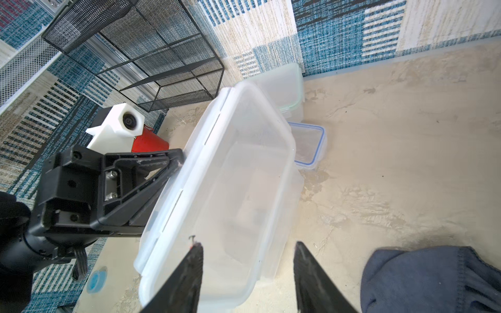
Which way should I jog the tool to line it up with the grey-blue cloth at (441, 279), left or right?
Looks like right.
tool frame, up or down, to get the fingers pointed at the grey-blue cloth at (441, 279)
The gripper should go down.
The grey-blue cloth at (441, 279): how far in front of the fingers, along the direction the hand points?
Around 7.2 centimeters forward.
